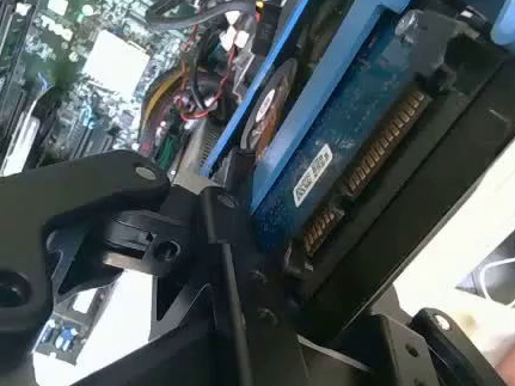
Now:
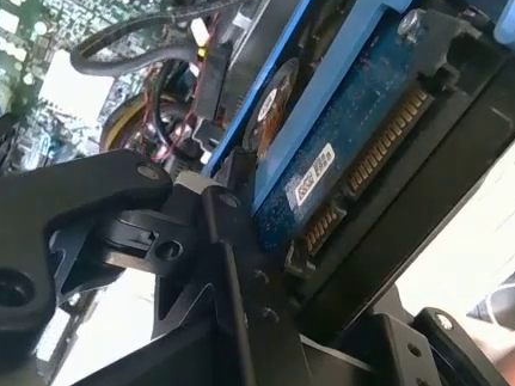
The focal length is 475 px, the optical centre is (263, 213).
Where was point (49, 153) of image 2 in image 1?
[89, 124]
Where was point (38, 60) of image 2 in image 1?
[83, 39]
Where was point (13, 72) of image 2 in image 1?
[60, 50]
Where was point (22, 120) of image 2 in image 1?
[65, 94]
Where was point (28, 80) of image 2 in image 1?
[72, 58]
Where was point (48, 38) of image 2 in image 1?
[93, 20]
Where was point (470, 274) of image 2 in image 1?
[464, 241]
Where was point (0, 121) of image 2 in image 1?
[51, 91]
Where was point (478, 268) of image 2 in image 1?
[472, 235]
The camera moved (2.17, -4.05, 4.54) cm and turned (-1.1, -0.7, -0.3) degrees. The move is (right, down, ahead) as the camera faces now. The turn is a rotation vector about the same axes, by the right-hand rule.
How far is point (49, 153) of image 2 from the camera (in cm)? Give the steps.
Match in image 1: (89, 124)
Lens distortion: small
Corrected for the turn = (89, 124) rotated by (1.1, 0.7, 0.3) degrees = (95, 114)
Disparity in x = 95 − 49 = 46 px
Pixels from centre = 95 − 263 = -168 px
Depth = (focal length × move right − pixels from centre × move ahead) ÷ disparity = (475 × 2.17 − (-168) × 4.54) ÷ 46 = (1030.75 − (-762.72)) ÷ 46 = 1793.47 ÷ 46 = 39.0 cm
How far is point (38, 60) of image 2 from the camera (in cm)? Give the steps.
Match in image 1: (83, 39)
Lens distortion: small
Corrected for the turn = (83, 39) rotated by (1.1, 0.7, 0.3) degrees = (89, 28)
Disparity in x = 89 − 38 = 51 px
Pixels from centre = 89 − 263 = -174 px
Depth = (focal length × move right − pixels from centre × move ahead) ÷ disparity = (475 × 2.17 − (-174) × 4.54) ÷ 51 = (1030.75 − (-789.96)) ÷ 51 = 1820.71 ÷ 51 = 35.7 cm
